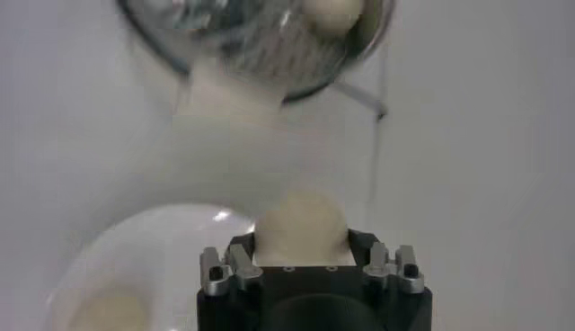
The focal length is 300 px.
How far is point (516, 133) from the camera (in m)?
0.755
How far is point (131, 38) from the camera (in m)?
0.415
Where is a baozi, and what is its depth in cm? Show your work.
Position in the image: (301, 229)
Opposite edges: (255, 228), (347, 228)
Size in the image = 347 - 255 = 92 px
Physical size ~ 7.1 cm
Depth = focal length * physical size / size in the image = 300 * 7.1 / 92 = 23.2 cm
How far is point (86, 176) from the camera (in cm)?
37.6
